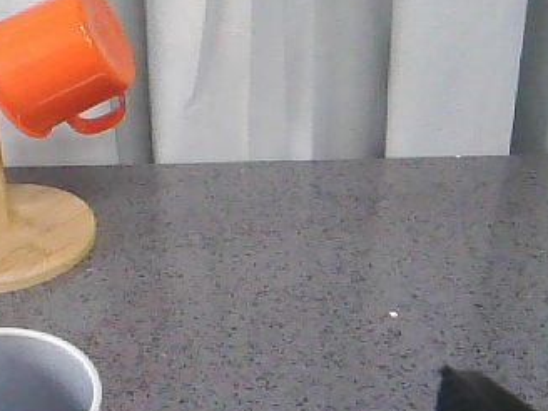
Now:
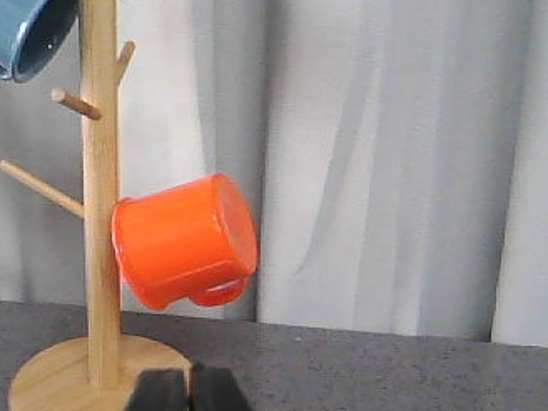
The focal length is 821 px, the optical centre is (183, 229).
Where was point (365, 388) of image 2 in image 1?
[261, 208]
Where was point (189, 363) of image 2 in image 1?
[84, 203]
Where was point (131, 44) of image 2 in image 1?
out of view
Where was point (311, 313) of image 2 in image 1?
[207, 148]
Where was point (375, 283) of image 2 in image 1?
[266, 108]
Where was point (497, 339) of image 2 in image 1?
[390, 154]
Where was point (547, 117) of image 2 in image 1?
out of view
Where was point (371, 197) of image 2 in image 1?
[254, 15]
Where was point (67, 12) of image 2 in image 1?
out of view
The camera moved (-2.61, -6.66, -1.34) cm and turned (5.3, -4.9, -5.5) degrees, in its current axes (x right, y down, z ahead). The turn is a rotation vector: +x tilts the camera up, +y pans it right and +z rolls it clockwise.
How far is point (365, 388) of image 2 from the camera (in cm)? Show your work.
In image 1: (261, 208)
Lens distortion: small
With the camera's turn undone = (261, 208) rotated by (-5.3, 4.9, 5.5) degrees = (331, 295)
Shift in y = 295 - 388 = -93 px
Pixels from centre = 295 - 229 = 66 px
Depth = (focal length * move down - pixels from centre * move ahead) / shift = (821 * (-6.66) - 66 * (-1.34)) / (-93) = (-5467.86 - (-88.44)) / (-93) = -5379.42 / (-93) = 57.8 cm
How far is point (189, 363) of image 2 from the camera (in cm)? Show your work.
In image 1: (84, 203)
Lens distortion: small
With the camera's turn undone = (84, 203) rotated by (-5.3, 4.9, 5.5) degrees = (154, 273)
Shift in y = 273 - 363 = -90 px
Pixels from centre = 273 - 229 = 44 px
Depth = (focal length * move down - pixels from centre * move ahead) / shift = (821 * (-6.66) - 44 * (-1.34)) / (-90) = (-5467.86 - (-58.96)) / (-90) = -5408.9 / (-90) = 60.1 cm
